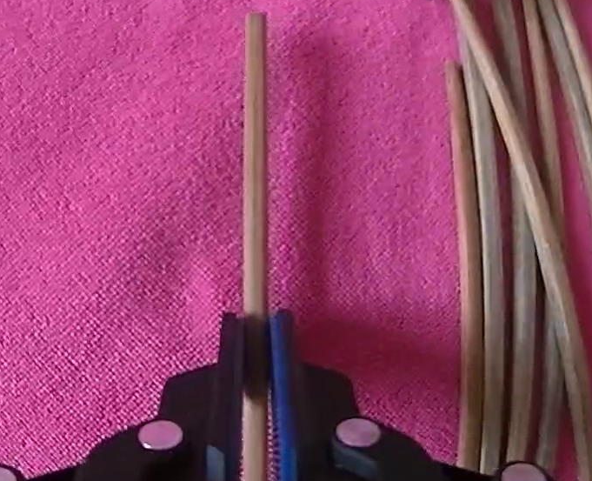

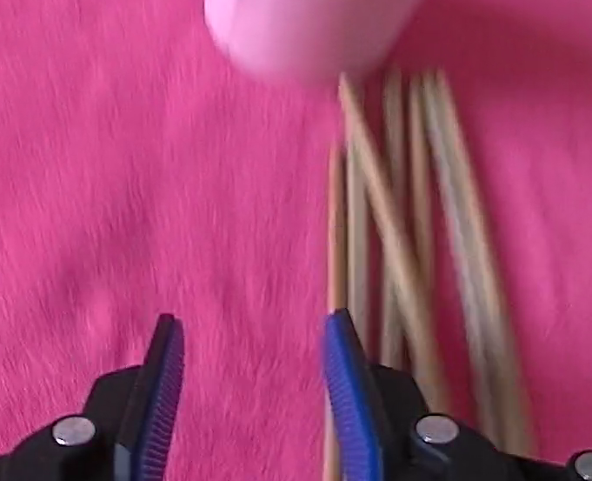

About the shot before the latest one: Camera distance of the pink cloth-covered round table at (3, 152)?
Estimated at 0.127 m.
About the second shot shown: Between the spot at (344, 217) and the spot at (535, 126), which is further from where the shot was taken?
Probably the spot at (535, 126).
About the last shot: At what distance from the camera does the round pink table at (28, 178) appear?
0.159 m, roughly.
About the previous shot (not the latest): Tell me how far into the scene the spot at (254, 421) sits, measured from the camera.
The camera is 0.119 m from the spot at (254, 421).
